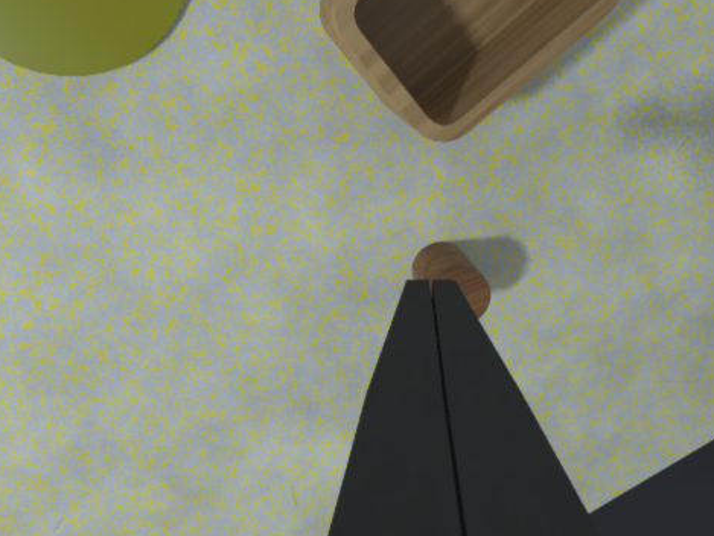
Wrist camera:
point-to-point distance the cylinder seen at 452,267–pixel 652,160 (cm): 12
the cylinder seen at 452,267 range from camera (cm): 30
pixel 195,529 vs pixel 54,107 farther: pixel 195,529
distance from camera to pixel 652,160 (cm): 34
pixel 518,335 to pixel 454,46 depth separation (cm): 6
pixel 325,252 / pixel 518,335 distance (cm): 12
